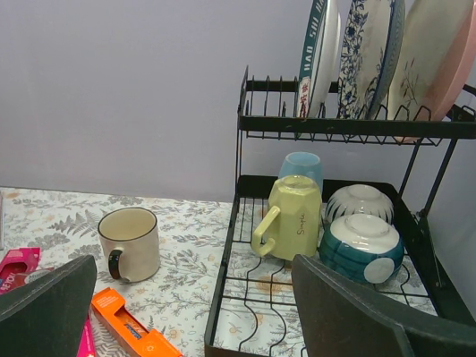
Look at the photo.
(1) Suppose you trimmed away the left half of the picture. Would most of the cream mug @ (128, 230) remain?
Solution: no
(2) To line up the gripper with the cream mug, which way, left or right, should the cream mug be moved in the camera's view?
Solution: right
